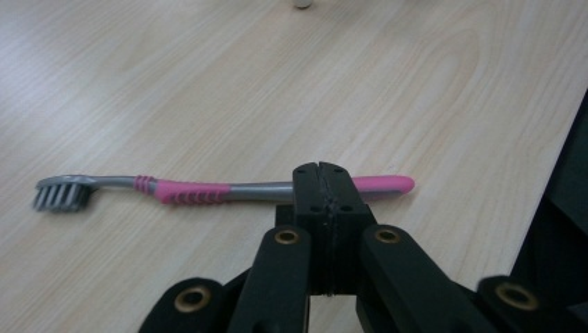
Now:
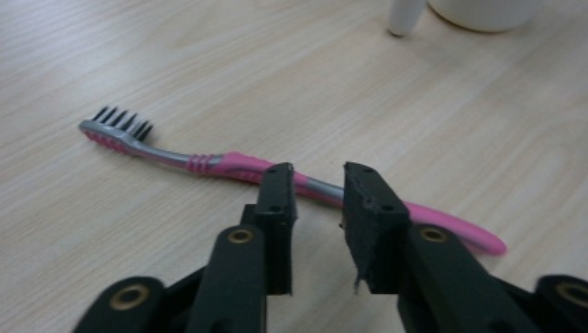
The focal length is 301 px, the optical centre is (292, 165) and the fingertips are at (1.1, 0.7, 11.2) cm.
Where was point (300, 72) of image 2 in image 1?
[227, 60]
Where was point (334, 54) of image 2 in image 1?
[253, 38]
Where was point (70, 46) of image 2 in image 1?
[36, 97]
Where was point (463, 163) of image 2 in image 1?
[371, 90]
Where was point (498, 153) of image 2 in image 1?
[399, 74]
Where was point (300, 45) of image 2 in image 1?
[224, 39]
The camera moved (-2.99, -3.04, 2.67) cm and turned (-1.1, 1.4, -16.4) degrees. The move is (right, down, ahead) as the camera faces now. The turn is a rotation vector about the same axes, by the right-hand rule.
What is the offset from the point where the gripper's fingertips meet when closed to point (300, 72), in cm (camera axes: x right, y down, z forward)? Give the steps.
In image 1: (227, 60)
Lens distortion: small
With the camera's turn undone = (227, 60) rotated by (1.1, -1.4, 16.4) degrees = (252, 38)
Disparity in x = 252 − 300 = -48 px
Pixels from centre = 252 − 292 = -40 px
Depth = (focal length × move right − pixels from centre × move ahead) ÷ disparity = (301 × (-2.99) − (-40) × 2.67) ÷ (-48) = (-899.99 − (-106.8)) ÷ (-48) = -793.19 ÷ (-48) = 16.5 cm
Right of the camera = (x − centre x) × depth ÷ focal length = (300 − 292) × 16.5 ÷ 301 = 0.4 cm
Down from the camera = (y − centre y) × depth ÷ focal length = (72 − 165) × 16.5 ÷ 301 = -5.1 cm
From the fingertips = (right, down, depth) − fingertips = (0.4, -5.1, 16.5) − (1.1, 0.7, 11.2) = (-0.7, -5.8, 5.3) cm
Is that point where the fingertips would close? no
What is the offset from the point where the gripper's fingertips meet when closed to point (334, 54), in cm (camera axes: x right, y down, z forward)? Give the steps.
In image 1: (253, 38)
Lens distortion: small
With the camera's turn undone = (253, 38) rotated by (1.1, -1.4, 16.4) degrees = (284, 24)
Disparity in x = 284 − 334 = -50 px
Pixels from centre = 284 − 292 = -8 px
Depth = (focal length × move right − pixels from centre × move ahead) ÷ disparity = (301 × (-2.99) − (-8) × 2.67) ÷ (-50) = (-899.99 − (-21.36)) ÷ (-50) = -878.63 ÷ (-50) = 17.6 cm
Right of the camera = (x − centre x) × depth ÷ focal length = (334 − 292) × 17.6 ÷ 301 = 2.5 cm
Down from the camera = (y − centre y) × depth ÷ focal length = (54 − 165) × 17.6 ÷ 301 = -6.5 cm
From the fingertips = (right, down, depth) − fingertips = (2.5, -6.5, 17.6) − (1.1, 0.7, 11.2) = (1.4, -7.2, 6.4) cm
Is that point where the fingertips would close? no
